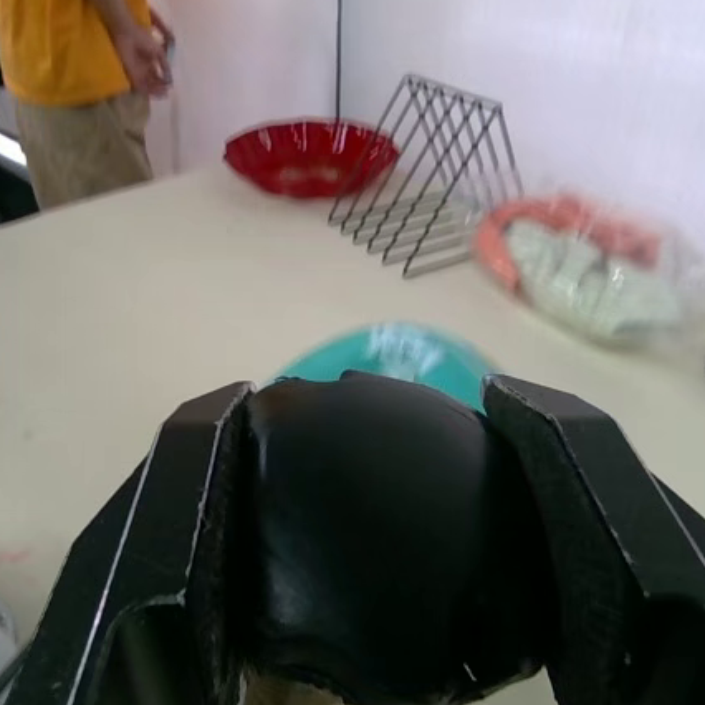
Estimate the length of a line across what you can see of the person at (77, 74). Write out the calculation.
Physical span ≈ 28.6 cm
Edge pixels: (9, 90), (167, 55)
Span in pixels = sqrt((167 - 9)^2 + (90 - 55)^2) = 162 px
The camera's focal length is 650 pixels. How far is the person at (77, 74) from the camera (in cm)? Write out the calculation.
Distance = focal length * physical span / span in pixels = 650 * 28.6 / 162 = 114.8 cm
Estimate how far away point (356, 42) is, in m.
1.005
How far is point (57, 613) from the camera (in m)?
0.058
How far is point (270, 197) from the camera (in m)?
0.836
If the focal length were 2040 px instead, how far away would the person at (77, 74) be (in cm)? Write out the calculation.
Distance = focal length * physical span / span in pixels = 2040 * 28.6 / 162 = 360.1 cm
